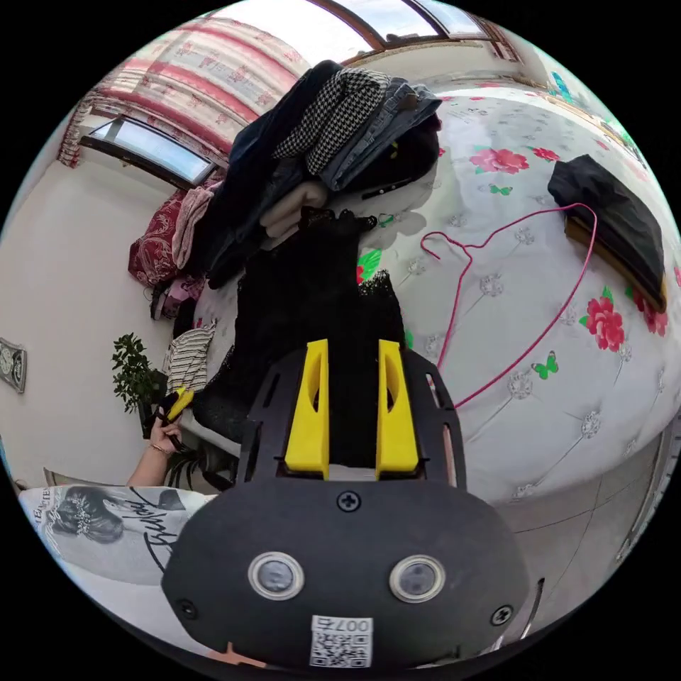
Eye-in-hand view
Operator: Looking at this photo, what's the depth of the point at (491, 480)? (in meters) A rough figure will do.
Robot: 0.17 m
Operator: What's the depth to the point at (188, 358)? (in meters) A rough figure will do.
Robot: 0.70 m
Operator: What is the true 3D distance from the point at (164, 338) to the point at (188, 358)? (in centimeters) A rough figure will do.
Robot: 95 cm
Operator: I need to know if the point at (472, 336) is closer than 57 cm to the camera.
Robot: yes
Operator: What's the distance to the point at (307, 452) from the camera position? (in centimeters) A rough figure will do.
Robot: 6 cm
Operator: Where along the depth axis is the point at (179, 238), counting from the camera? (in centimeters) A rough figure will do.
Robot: 56 cm
